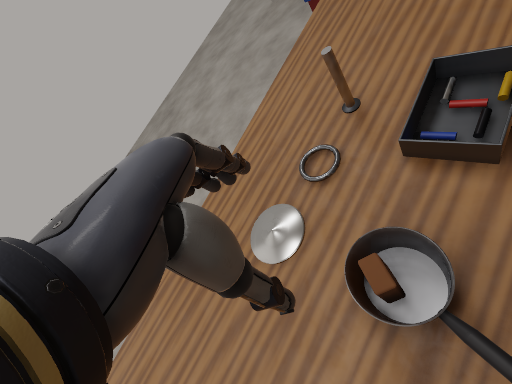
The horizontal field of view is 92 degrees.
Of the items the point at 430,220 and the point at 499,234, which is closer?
the point at 499,234

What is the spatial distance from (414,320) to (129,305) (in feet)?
1.568

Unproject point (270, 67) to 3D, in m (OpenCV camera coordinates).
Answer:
(0.164, -1.412, 2.785)

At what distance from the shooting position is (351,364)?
42.8 cm

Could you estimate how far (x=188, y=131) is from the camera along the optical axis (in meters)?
3.294

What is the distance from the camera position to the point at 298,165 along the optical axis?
0.722 meters

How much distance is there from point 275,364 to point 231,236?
1.688ft

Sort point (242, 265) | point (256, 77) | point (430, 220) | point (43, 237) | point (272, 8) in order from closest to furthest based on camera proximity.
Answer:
point (43, 237) < point (242, 265) < point (430, 220) < point (256, 77) < point (272, 8)

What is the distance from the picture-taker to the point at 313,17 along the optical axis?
1083 millimetres

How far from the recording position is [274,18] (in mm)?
3369

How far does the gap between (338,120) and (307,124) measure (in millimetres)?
103

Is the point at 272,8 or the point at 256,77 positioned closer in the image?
the point at 256,77

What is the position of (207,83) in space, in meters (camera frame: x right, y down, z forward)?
(-0.733, -1.639, 3.710)

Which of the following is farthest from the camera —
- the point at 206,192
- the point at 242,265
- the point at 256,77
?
the point at 256,77

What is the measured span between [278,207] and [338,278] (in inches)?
9.64

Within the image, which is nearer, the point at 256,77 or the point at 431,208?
the point at 431,208

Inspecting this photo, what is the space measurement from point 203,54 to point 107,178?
5.171 m

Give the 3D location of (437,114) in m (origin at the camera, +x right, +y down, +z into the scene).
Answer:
(0.402, -0.171, 0.543)

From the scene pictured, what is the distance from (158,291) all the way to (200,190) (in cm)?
167.2

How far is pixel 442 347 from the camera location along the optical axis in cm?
37.2

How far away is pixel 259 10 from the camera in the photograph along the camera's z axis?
3.864 metres

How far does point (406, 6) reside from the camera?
0.767 m

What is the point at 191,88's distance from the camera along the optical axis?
4031 millimetres
